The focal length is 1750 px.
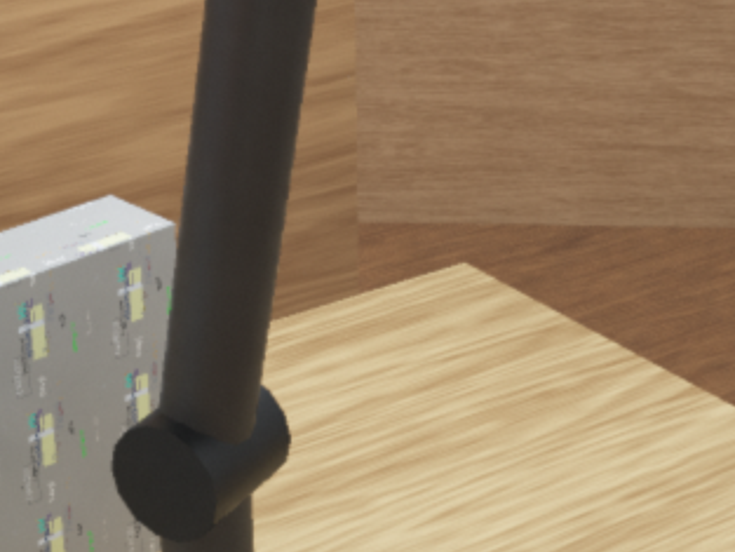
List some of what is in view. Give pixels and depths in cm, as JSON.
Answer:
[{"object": "box", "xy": [36, 400], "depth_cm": 99.7}]

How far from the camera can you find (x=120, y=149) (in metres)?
1.474

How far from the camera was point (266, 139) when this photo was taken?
77.9 cm

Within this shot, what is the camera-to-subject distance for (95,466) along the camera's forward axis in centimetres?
104.5

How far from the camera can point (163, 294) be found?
1.043 metres

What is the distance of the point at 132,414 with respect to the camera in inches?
41.51

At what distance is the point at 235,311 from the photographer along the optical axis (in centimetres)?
82.1

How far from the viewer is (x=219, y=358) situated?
833mm
